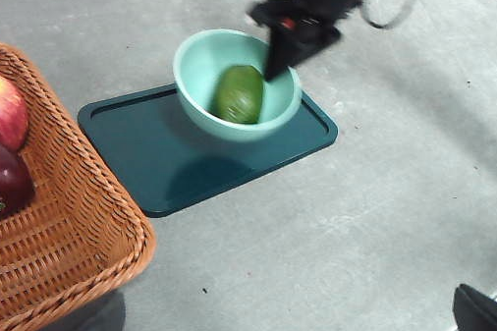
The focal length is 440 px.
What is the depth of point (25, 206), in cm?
38.4
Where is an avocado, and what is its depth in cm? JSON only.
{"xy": [240, 93], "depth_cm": 45.6}
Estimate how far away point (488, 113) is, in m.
0.664
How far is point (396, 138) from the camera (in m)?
0.576
